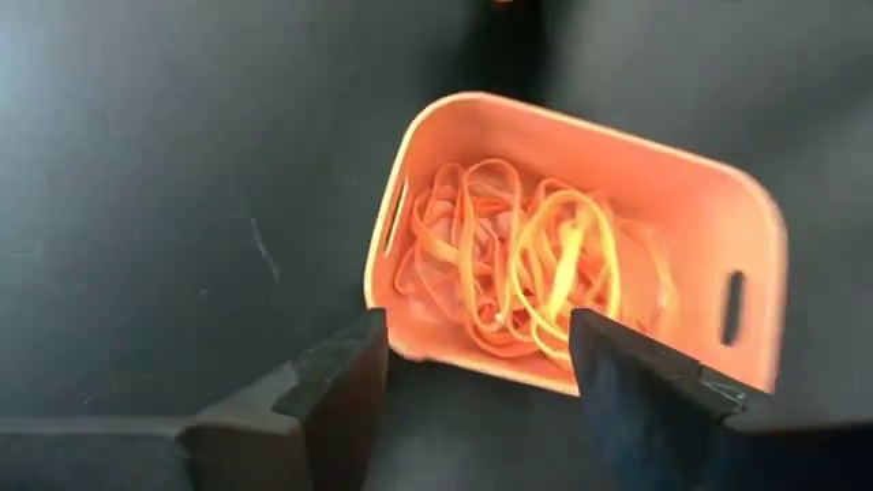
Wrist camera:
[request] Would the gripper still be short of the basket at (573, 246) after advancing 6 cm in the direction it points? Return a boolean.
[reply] true
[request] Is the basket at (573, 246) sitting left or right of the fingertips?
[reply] right
